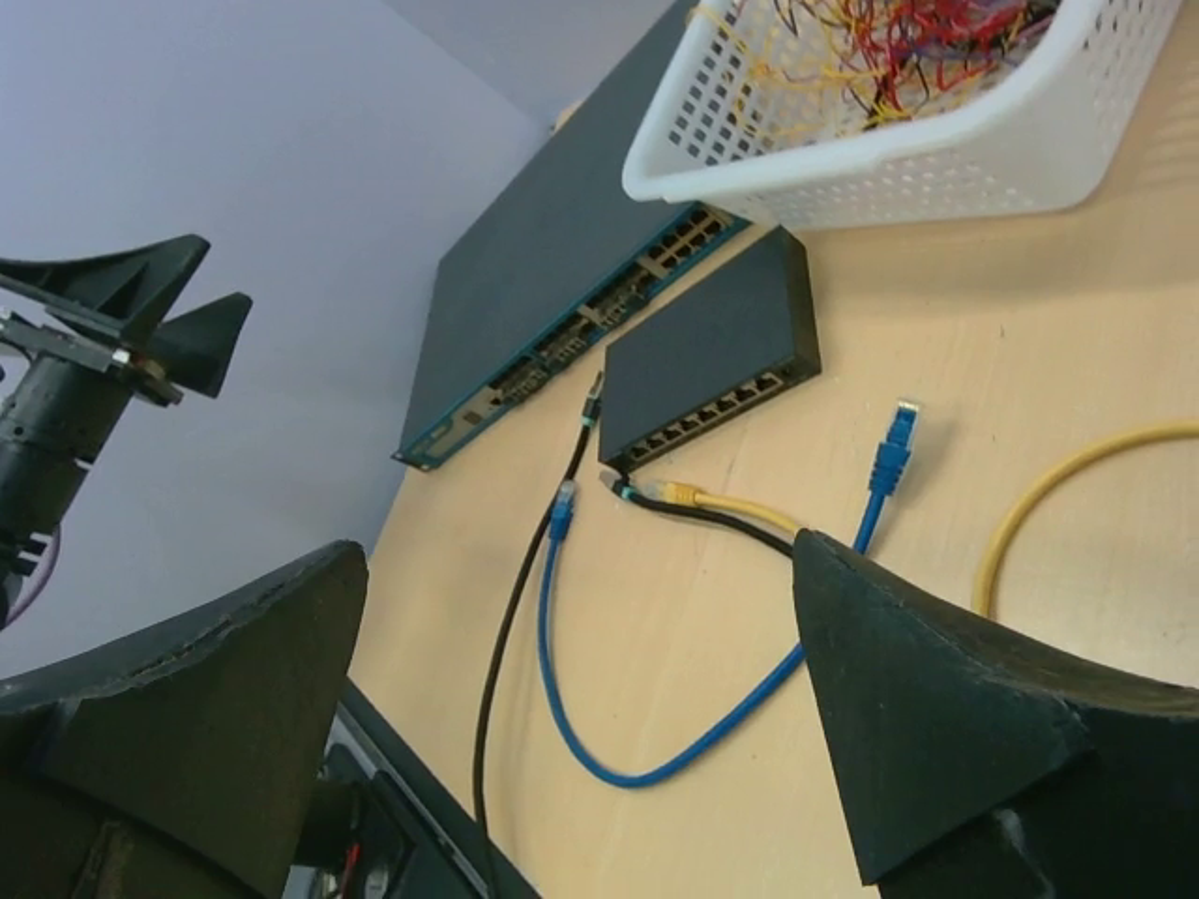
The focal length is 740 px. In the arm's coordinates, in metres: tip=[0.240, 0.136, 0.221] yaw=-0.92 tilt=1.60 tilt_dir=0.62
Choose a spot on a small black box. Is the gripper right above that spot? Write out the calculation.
Small black box: pixel (735, 341)
Spot straight below the gripper: (1025, 772)
Offset right in the picture ≈ -0.054 m
Offset up in the picture ≈ 0.242 m
Picture right, in the arm's axes = (cos(yaw), sin(yaw)) = (cos(-0.92), sin(-0.92)) = (0.606, -0.796)
Picture up, in the arm's axes = (-sin(yaw), cos(yaw)) = (0.796, 0.606)
Move = offset right * picture right + offset up * picture up = -0.054 * (0.606, -0.796) + 0.242 * (0.796, 0.606) = (0.160, 0.190) m
Target = tip + move = (0.240, 0.136) + (0.160, 0.190) = (0.400, 0.326) m
Distance to move = sqrt(0.160^2 + 0.190^2) = 0.248 m
Lined up (within 0.02 m)? 0.248 >= 0.02, so no
